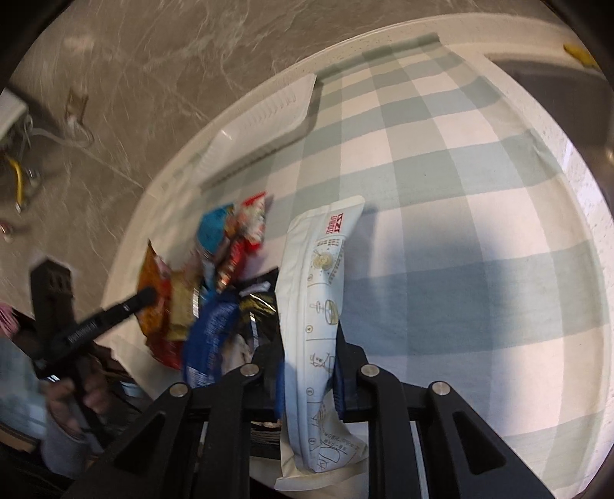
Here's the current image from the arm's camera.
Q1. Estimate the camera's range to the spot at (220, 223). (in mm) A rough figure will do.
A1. 217

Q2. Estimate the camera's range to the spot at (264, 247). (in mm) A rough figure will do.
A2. 239

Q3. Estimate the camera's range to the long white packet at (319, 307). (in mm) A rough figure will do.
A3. 98

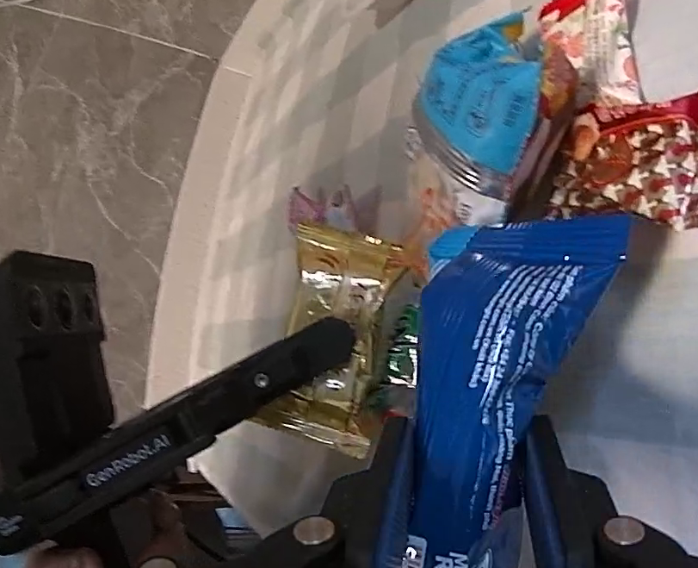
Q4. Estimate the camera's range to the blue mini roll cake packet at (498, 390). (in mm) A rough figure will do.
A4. 104

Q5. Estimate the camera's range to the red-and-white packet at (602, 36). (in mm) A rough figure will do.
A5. 153

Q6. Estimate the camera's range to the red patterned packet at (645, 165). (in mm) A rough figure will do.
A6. 122

